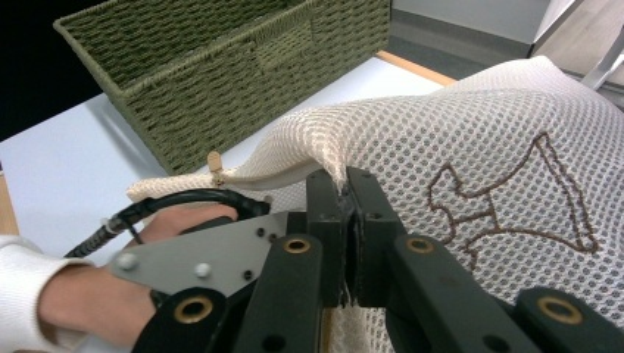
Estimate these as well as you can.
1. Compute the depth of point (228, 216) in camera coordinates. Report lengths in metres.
approx. 0.173 metres
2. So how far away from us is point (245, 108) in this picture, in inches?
approx. 14.8 inches
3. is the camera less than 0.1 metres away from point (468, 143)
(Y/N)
N
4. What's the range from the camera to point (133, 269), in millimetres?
approx. 122 millimetres
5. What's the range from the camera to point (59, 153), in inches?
approx. 16.6 inches
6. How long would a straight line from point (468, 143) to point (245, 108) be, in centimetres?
approx. 27.5 centimetres
